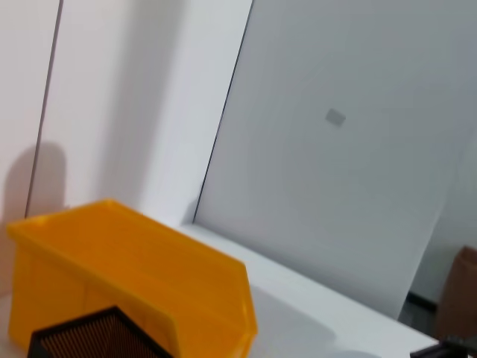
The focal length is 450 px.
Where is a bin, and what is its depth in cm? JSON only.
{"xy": [92, 257], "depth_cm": 51.1}
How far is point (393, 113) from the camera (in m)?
0.73
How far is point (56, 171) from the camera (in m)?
0.52
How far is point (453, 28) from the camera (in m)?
0.67
